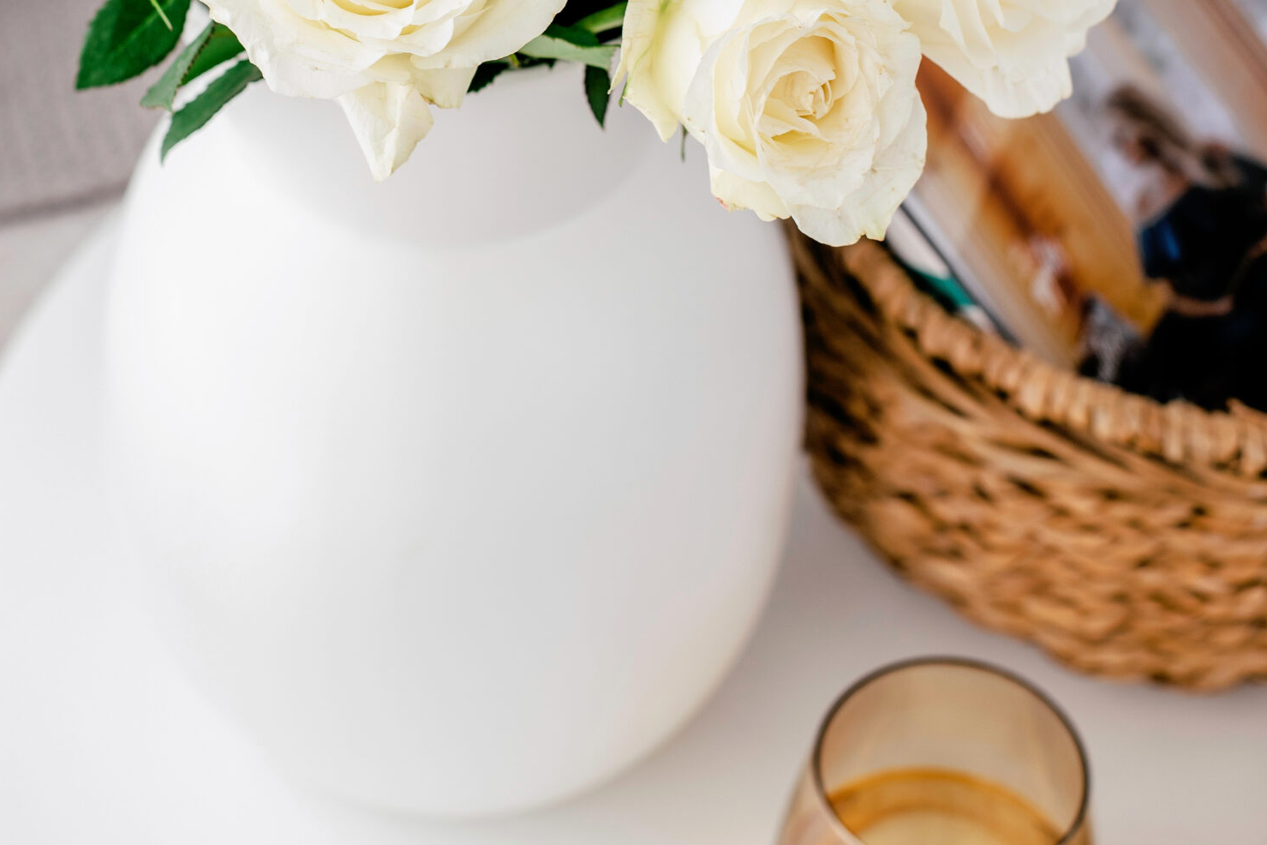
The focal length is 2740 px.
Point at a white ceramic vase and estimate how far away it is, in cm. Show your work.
Pixel: (450, 435)
Edge pixels: (259, 86), (614, 771)
Apparent size = sqrt((614 - 259)^2 + (771 - 86)^2) = 772 px
Physical size: about 20.5 cm
Distance from the camera = focal length * physical size / apparent size = 2740 * 20.5 / 772 = 72.8 cm
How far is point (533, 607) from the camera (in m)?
0.735
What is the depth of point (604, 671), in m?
0.759
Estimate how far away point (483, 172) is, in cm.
69.2
